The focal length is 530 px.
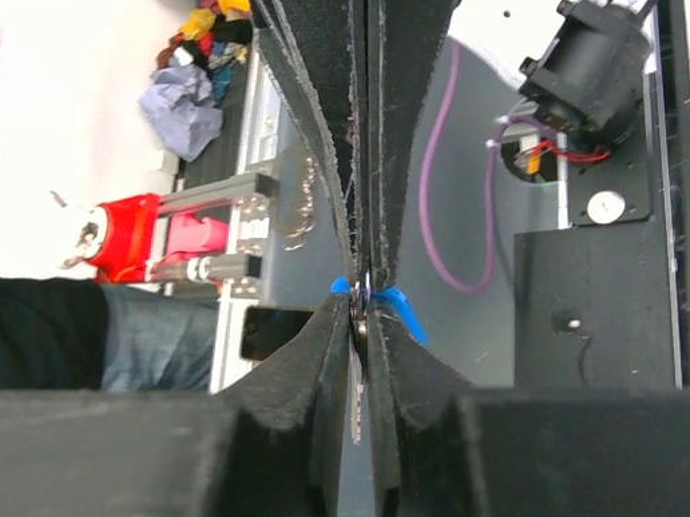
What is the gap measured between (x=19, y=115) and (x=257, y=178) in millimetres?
1694

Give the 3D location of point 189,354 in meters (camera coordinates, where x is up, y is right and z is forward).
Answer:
(-0.208, -0.337, 1.163)

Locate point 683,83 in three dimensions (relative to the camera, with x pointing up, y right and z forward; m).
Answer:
(0.154, 0.298, 0.440)

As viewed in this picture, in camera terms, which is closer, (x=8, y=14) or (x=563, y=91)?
(x=563, y=91)

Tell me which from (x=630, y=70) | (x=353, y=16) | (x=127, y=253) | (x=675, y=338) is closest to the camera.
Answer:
(x=353, y=16)

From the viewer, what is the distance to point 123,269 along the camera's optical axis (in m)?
0.92

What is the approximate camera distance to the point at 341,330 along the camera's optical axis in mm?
115

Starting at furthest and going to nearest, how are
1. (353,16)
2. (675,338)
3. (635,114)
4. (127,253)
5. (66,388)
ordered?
(66,388) > (127,253) > (635,114) > (675,338) > (353,16)

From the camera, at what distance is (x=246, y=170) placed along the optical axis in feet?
2.69

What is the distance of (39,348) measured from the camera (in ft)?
3.20

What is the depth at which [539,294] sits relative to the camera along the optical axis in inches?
18.99

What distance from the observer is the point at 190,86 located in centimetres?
225.5

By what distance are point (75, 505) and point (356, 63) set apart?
8.9 cm

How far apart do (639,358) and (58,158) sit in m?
2.21

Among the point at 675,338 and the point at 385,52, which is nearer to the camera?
the point at 385,52

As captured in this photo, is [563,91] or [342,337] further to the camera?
[563,91]

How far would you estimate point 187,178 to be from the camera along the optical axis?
249.1 cm

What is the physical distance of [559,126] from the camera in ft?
1.33

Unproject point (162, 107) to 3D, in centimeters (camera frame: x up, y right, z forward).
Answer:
(65.5, -78.8, 228.1)

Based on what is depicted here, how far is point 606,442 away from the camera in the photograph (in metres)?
0.03

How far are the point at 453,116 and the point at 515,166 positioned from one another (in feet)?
0.35

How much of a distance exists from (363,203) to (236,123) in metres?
2.34

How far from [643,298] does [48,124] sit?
2220 mm
